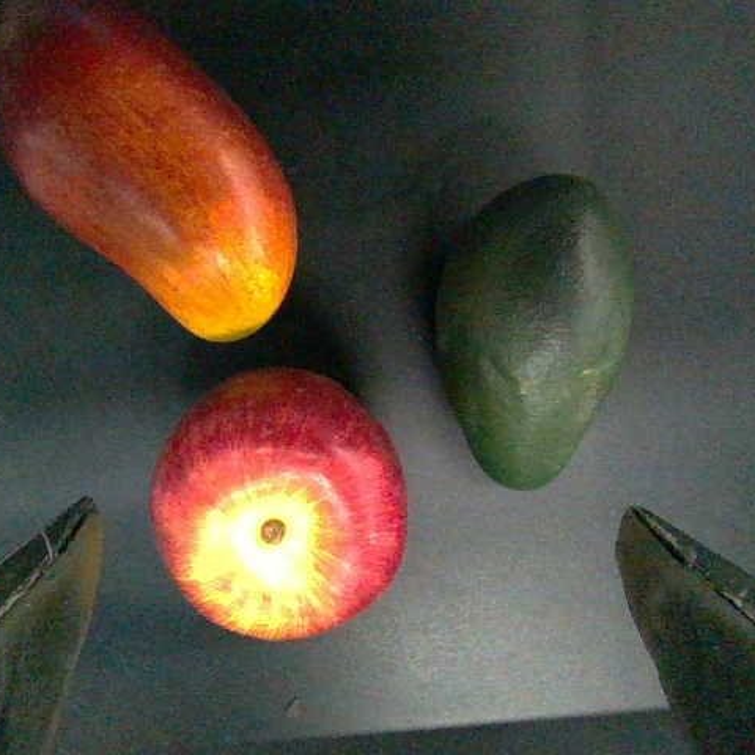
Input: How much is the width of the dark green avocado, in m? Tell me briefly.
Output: Roughly 0.054 m.
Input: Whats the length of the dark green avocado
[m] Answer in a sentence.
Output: I'd put the dark green avocado at 0.095 m.
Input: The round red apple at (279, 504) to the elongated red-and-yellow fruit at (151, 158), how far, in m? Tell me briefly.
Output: Around 0.100 m, point to point.
